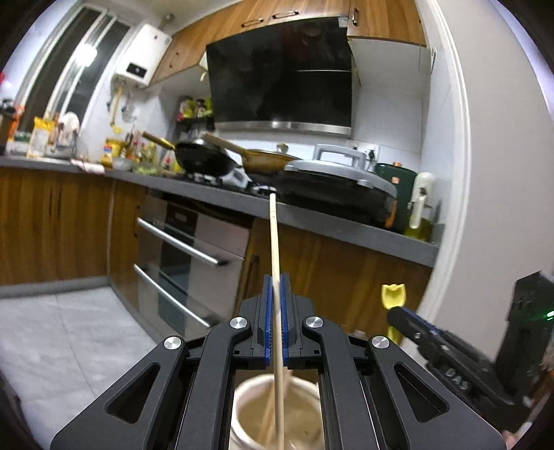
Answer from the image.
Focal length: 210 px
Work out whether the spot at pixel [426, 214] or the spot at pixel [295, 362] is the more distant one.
The spot at pixel [426, 214]
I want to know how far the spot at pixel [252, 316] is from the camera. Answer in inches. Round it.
3in
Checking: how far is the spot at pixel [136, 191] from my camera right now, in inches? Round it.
33in
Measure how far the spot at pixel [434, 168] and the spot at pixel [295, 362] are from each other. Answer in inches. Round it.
27in
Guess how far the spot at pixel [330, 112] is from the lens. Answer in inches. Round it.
35in
